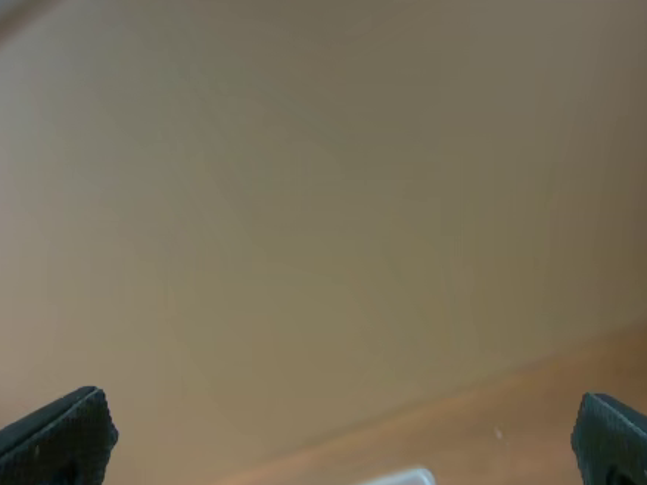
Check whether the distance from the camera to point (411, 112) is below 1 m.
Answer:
Yes
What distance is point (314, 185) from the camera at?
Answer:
0.642 m
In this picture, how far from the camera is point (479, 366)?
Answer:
0.710 m
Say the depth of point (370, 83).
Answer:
0.585 m
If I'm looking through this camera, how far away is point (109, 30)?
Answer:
0.602 m
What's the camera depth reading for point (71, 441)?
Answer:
0.084 m
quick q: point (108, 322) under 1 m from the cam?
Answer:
Yes
